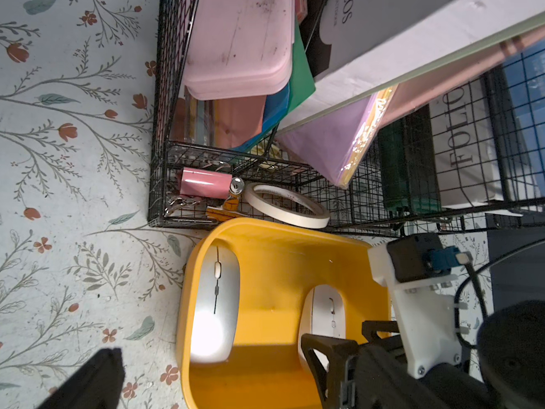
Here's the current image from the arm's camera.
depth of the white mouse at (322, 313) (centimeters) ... 34
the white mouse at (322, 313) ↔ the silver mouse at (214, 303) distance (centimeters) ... 14
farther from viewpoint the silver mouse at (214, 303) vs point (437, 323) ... silver mouse at (214, 303)
